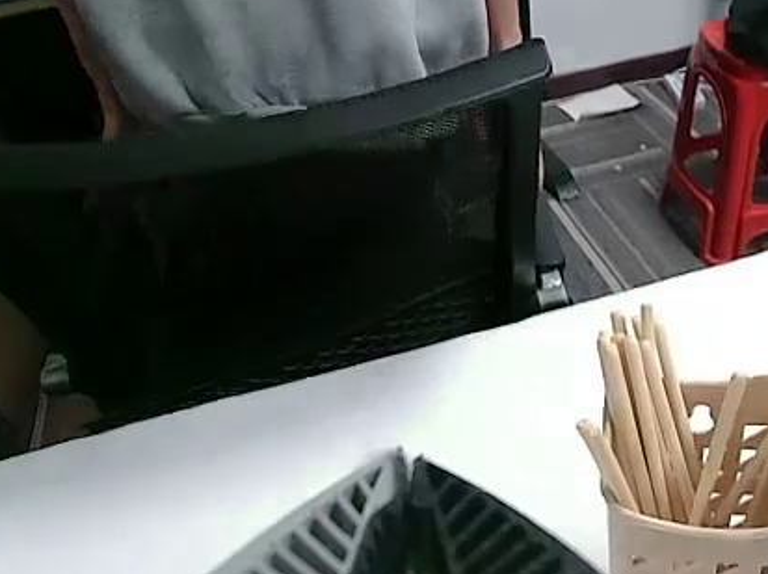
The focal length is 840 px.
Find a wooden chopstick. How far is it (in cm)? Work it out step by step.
Position in the image: (607, 461)
Edges: (585, 420), (629, 508)
Size in pixels = sqrt((629 - 585)**2 + (508 - 420)**2) = 98 px
Real size ~ 3.6 cm
Depth = focal length * real size / size in pixels = 840 * 3.6 / 98 = 30.9 cm
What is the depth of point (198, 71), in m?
0.720
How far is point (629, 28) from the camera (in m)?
2.255
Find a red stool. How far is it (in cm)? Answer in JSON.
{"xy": [750, 93], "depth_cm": 148.1}
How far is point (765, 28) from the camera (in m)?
1.489
